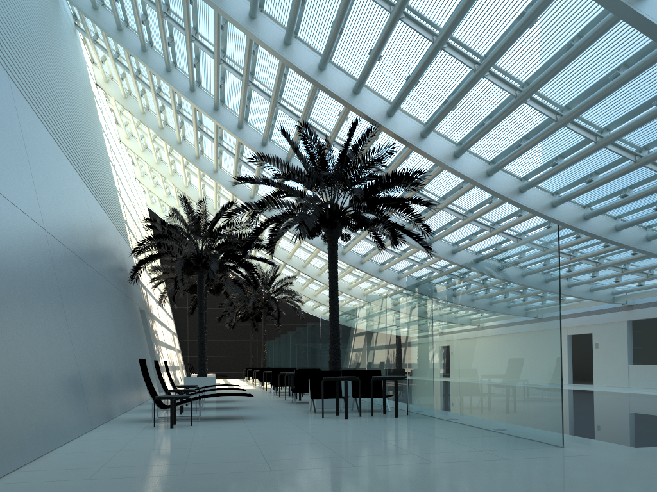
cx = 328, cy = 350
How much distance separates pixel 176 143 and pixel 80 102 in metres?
7.45

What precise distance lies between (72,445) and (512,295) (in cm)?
617

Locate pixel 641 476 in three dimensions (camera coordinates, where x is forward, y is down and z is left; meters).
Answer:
(4.88, 1.11, -2.73)

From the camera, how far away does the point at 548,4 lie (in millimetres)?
8589

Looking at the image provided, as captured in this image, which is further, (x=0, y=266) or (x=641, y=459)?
(x=0, y=266)

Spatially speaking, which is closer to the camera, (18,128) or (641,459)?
(641,459)

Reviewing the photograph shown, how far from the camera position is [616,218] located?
48.3ft

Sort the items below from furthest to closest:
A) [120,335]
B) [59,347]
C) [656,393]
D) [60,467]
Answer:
[656,393]
[120,335]
[59,347]
[60,467]

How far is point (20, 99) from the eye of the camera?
9.34 m

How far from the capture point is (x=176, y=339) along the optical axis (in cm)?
3995

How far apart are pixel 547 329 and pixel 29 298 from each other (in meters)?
6.60

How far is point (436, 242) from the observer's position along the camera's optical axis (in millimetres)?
20079

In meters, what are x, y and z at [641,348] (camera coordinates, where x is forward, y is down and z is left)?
(23.83, -0.05, -13.32)

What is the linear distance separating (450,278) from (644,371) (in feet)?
49.8

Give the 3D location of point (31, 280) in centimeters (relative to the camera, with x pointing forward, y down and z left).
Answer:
(750, -93, 398)

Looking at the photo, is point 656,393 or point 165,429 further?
point 656,393

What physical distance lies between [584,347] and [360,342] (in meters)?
20.4

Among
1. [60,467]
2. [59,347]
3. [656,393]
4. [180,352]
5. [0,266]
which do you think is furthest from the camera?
[180,352]

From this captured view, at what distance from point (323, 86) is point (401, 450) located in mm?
9944

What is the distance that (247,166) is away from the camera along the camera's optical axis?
2194 cm

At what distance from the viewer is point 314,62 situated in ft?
42.9

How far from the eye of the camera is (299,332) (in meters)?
24.3

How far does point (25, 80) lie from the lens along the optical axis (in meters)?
10.0
